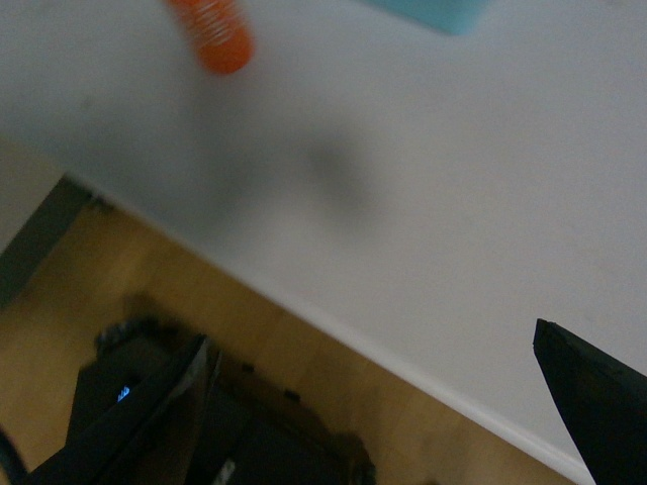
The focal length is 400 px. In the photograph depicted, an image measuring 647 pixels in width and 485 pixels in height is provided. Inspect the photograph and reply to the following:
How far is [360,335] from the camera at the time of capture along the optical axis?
249 mm

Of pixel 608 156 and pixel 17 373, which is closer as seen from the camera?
pixel 608 156

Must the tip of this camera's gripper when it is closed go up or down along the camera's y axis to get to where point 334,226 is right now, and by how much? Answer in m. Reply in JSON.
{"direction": "up", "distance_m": 0.036}

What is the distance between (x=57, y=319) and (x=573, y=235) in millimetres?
1103

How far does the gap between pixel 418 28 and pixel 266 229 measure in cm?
19.4

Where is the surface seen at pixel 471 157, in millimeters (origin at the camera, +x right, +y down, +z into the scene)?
(101, -62, 275)

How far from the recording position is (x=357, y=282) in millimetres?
259

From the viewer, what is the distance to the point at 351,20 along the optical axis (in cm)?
31.6

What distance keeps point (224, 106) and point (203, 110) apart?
0.055ft

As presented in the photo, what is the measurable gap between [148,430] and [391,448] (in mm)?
886

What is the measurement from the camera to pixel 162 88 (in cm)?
31.8

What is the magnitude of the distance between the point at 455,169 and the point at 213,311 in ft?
2.591

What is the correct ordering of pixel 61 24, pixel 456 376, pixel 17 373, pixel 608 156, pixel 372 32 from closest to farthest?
pixel 456 376
pixel 608 156
pixel 372 32
pixel 61 24
pixel 17 373

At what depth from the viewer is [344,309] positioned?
25.5cm

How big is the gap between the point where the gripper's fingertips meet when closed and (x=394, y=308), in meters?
0.156

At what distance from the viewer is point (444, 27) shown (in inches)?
11.10

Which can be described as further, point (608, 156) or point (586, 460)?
point (608, 156)

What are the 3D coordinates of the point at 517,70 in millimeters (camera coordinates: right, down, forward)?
(140, -129, 290)

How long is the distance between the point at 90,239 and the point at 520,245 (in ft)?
3.422

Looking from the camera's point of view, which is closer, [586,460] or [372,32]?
[586,460]

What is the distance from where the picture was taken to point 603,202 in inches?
10.15

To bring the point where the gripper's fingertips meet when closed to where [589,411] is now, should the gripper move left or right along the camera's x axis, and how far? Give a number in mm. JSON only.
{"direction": "right", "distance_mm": 47}

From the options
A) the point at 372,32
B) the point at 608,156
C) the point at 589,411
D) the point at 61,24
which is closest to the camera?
the point at 589,411

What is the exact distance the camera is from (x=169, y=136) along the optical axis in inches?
11.98

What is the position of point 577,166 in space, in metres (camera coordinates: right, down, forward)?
(0.169, -0.054, 0.266)

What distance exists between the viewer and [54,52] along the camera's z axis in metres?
0.343

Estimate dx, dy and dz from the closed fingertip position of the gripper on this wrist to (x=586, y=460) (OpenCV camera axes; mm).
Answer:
(48, 23, -16)
